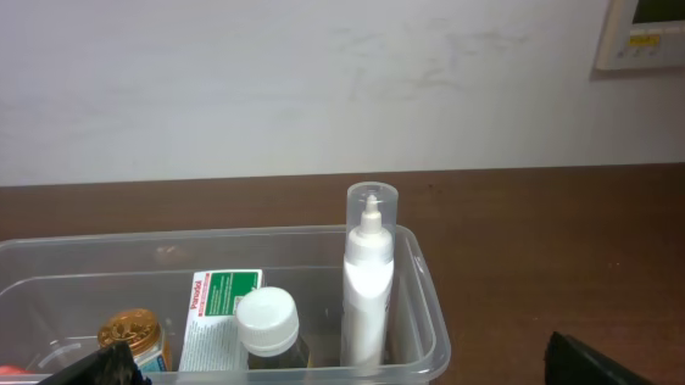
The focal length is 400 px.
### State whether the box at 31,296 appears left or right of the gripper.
Left.

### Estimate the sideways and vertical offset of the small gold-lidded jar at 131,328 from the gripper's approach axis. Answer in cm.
13.8 centimetres to the left, then 11.6 centimetres down.

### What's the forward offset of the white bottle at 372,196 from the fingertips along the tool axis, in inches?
5.8 inches.

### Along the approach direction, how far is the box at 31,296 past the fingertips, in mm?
190 millimetres.

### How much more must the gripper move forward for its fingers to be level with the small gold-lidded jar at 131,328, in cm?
14.8 centimetres.

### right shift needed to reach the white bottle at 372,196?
Yes.

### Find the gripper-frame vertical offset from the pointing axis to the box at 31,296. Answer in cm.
12.0 centimetres down.

